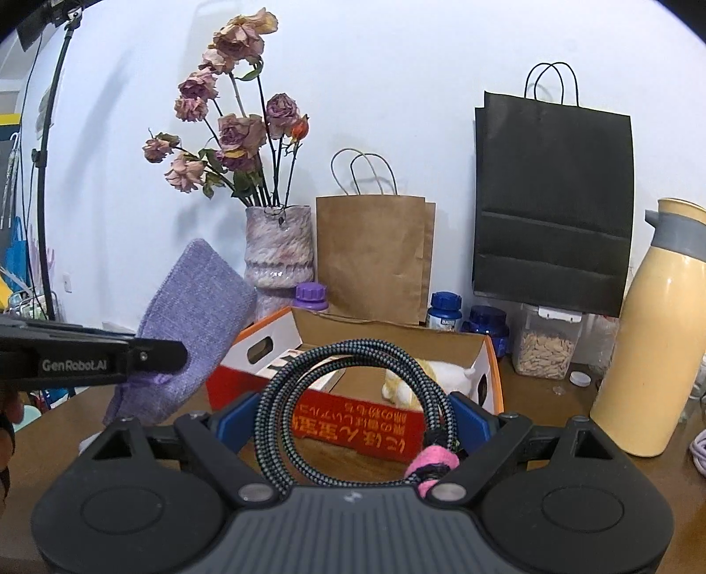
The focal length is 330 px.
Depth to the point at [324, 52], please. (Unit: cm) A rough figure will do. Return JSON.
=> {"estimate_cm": 51}
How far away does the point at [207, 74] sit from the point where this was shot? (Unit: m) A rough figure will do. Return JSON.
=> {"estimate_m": 0.36}
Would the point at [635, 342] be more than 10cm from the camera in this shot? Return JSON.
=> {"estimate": true}
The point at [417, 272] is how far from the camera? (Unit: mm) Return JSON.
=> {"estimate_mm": 538}
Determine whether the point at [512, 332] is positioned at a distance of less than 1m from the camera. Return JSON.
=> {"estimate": true}
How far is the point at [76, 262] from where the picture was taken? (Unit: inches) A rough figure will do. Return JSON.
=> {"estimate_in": 40}
